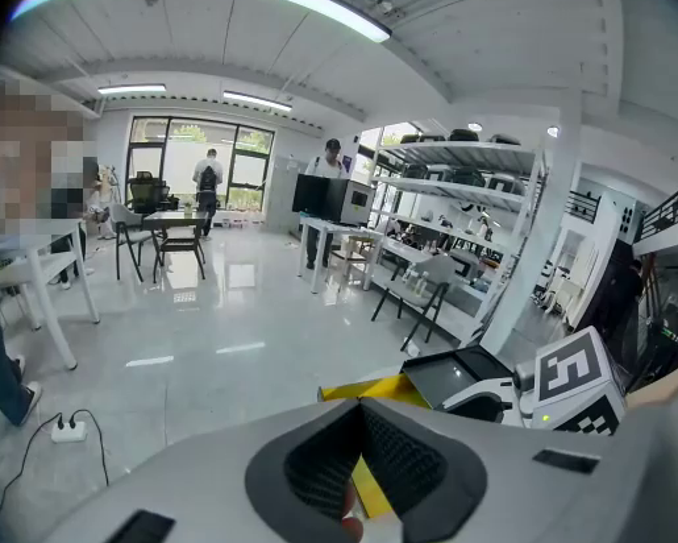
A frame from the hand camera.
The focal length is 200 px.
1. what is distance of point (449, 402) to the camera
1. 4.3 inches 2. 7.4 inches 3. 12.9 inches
2
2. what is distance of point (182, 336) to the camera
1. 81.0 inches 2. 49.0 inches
2
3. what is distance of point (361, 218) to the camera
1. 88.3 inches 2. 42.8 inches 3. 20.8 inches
1
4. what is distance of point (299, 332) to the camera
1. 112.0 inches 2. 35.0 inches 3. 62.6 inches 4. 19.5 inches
3
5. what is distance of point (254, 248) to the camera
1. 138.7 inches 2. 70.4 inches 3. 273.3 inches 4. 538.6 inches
1
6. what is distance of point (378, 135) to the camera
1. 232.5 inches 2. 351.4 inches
1
